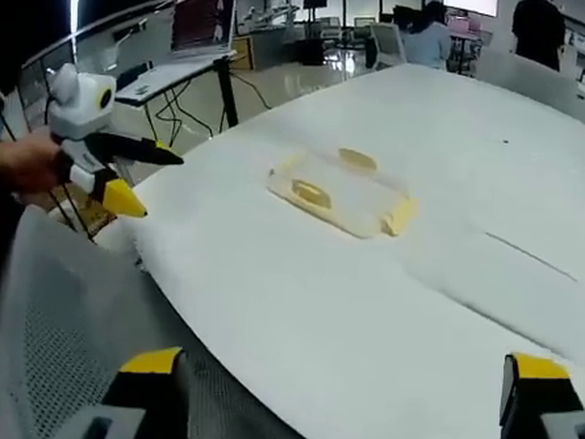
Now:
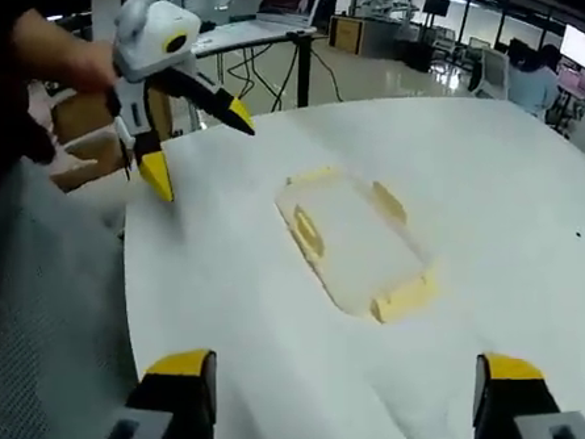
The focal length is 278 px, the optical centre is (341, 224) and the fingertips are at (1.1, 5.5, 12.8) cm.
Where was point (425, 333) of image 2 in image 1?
[428, 232]
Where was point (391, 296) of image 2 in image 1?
[392, 215]
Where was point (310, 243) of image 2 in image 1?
[317, 202]
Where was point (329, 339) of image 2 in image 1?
[364, 259]
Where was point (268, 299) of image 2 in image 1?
[304, 251]
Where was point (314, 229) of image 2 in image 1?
[318, 189]
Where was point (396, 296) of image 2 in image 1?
[395, 214]
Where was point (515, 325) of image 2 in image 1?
[491, 211]
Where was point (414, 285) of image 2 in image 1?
[403, 204]
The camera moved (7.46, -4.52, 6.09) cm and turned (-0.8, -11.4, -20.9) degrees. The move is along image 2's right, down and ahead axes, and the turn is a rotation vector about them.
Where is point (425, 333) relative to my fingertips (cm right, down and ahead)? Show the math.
Match in image 1: (428, 232)
Lens distortion: too large to triangulate
Depth ≈ 22.1 cm
Right of the camera ≈ 7.2 cm
Down from the camera ≈ 9.4 cm
From the fingertips = (right, down, depth) - fingertips = (7.2, 9.4, 22.1) - (1.1, 5.5, 12.8) = (6.1, 3.9, 9.3) cm
Would closing now pinch that exact spot? no
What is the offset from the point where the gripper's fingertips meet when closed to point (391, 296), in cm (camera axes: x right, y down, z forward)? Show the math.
Match in image 1: (392, 215)
Lens distortion: small
Without the rotation = (392, 215) rotated by (0.8, 11.4, 20.9) degrees = (451, 241)
Shift in x = 451 - 391 = 60 px
Pixels from centre = 451 - 341 = 110 px
Depth = (focal length · move right - pixels from centre · move ahead) / shift = (278 · 7.46 - 110 · 6.09) / 60 = (2073.88 - 669.9) / 60 = 1403.98 / 60 = 23.4 cm
Right of the camera ≈ 4.3 cm
Down from the camera ≈ 6.2 cm
From the fingertips = (right, down, depth) - fingertips = (4.3, 6.2, 23.4) - (1.1, 5.5, 12.8) = (3.2, 0.7, 10.6) cm
Would closing now pinch that exact spot? no
